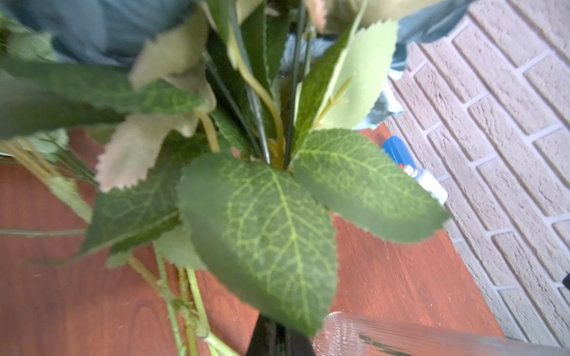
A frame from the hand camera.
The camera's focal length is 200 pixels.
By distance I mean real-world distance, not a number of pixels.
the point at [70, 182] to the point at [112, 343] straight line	122 mm
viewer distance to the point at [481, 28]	422 mm
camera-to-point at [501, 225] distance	441 mm
